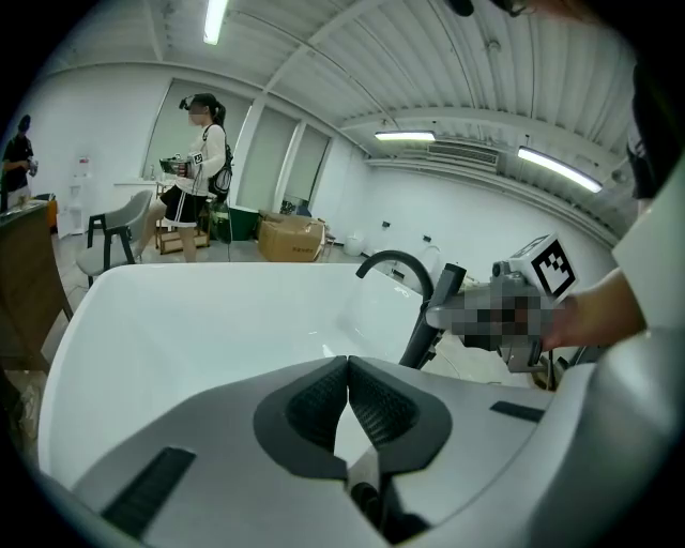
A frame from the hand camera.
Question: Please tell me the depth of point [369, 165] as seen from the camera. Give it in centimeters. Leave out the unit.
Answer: 424.2

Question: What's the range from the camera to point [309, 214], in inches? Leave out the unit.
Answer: 142.5

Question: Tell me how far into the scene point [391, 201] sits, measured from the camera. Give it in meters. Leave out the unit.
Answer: 4.036

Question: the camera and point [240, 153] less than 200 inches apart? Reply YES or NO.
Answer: YES

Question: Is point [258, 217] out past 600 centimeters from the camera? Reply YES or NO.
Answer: NO

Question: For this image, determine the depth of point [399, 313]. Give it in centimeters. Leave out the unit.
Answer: 108.4

